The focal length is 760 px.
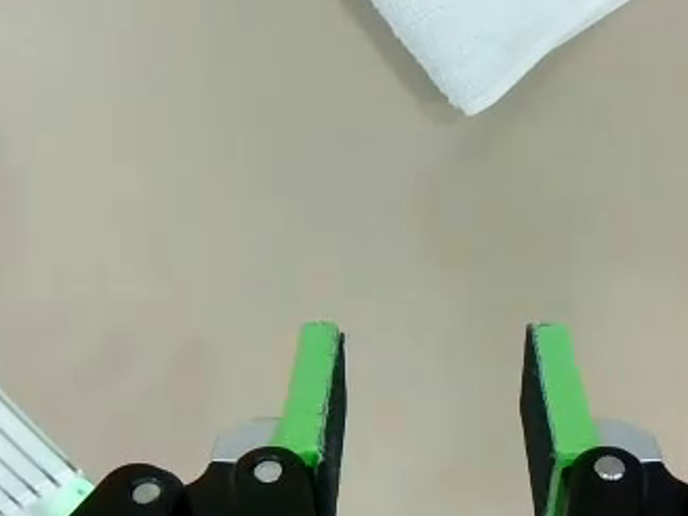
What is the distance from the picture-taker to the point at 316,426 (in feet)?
0.401

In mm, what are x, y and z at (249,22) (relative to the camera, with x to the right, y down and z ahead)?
(-44, -107, 336)

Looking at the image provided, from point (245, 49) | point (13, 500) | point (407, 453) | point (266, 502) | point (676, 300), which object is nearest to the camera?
point (266, 502)

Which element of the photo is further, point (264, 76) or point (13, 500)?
point (13, 500)

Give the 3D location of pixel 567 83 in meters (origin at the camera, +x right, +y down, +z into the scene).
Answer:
(0.107, -0.083, 0.348)

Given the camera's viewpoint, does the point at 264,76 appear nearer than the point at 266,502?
No

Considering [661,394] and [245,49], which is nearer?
[245,49]

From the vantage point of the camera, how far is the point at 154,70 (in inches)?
13.61

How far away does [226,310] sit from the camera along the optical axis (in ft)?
1.321

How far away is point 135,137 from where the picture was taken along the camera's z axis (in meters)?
0.360

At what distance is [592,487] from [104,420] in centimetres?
38.7

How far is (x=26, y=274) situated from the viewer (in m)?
0.395

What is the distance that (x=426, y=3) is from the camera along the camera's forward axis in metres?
0.331

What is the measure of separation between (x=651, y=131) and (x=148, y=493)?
1.076 feet

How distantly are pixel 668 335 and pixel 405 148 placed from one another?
7.61 inches

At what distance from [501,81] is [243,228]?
14.7cm

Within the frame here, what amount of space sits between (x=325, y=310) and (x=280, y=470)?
29.4 centimetres

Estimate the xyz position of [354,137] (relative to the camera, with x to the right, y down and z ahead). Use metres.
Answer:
(0.005, -0.057, 0.361)

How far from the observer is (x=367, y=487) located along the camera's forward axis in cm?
46.0

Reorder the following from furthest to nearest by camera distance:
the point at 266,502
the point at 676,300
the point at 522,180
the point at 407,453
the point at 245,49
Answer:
the point at 407,453, the point at 676,300, the point at 522,180, the point at 245,49, the point at 266,502

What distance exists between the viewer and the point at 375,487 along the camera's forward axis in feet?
1.509

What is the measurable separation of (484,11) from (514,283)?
0.144 m

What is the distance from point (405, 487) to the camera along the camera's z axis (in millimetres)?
460
